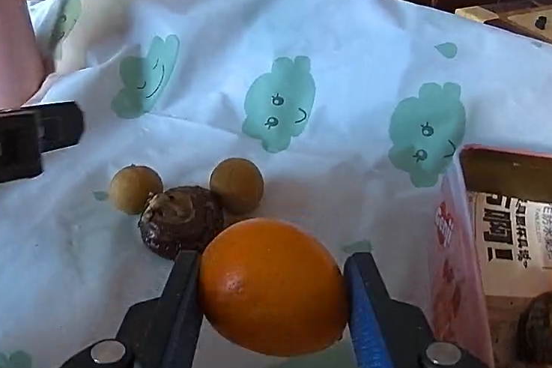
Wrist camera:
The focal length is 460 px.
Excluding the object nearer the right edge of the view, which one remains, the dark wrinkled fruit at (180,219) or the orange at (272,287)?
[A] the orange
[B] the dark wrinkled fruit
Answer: B
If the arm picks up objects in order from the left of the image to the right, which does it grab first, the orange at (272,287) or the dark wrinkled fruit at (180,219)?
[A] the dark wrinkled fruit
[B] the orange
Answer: A
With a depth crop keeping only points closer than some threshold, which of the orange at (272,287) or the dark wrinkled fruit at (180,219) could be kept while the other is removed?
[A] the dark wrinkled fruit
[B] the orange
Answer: B
